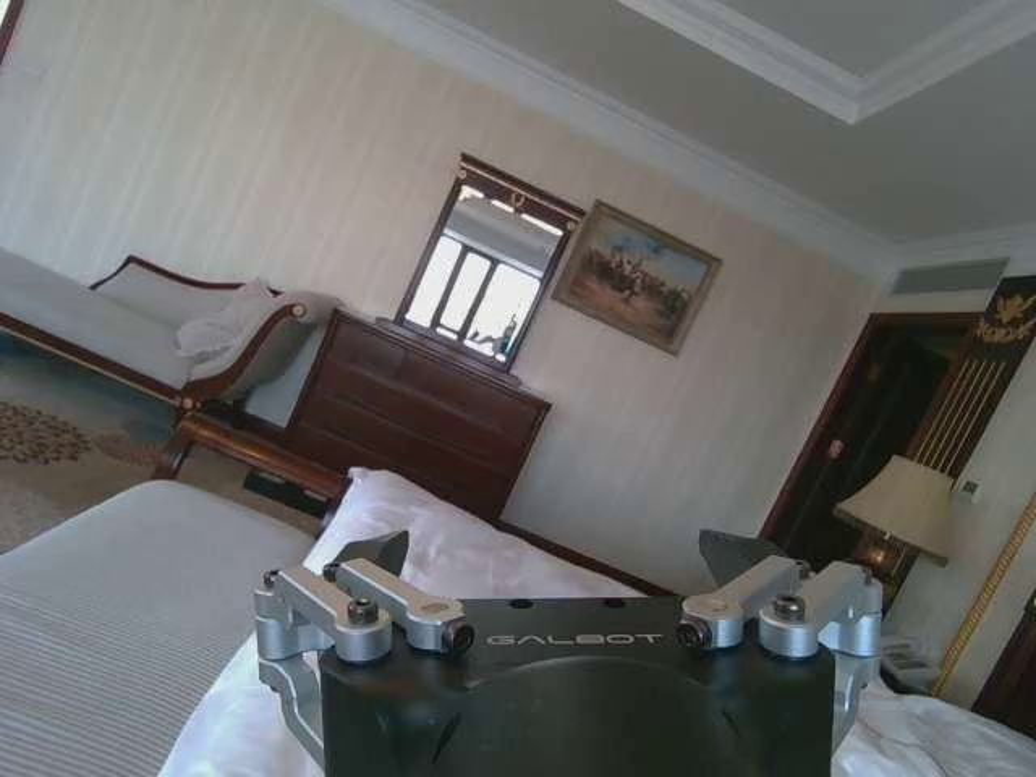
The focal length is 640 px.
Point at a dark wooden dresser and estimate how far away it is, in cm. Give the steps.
Pixel: (390, 400)
Edge pixels: (310, 374), (523, 463)
Size in pixels = √((523 − 310)² + (463 − 374)²) = 231 px
Physical size ≈ 112.8 cm
Distance from the camera = focal length × physical size / size in pixels = 640 × 112.8 / 231 = 312.5 cm
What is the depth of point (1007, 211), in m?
2.756
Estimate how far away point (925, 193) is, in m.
2.928
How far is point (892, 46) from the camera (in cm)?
226.4
